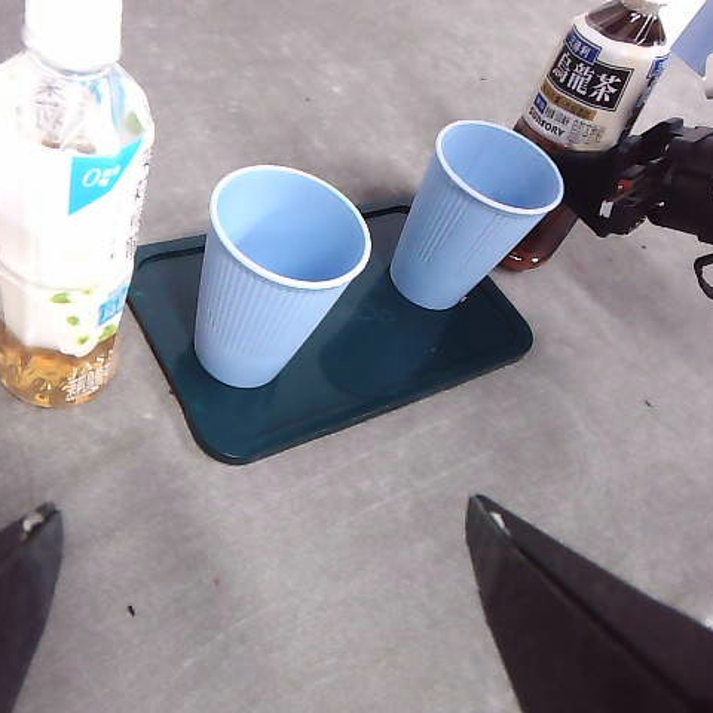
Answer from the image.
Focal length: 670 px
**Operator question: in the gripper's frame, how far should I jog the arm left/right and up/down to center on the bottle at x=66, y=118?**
2.8 inches left / 2.6 inches up

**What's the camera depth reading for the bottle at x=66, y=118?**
9.3 inches

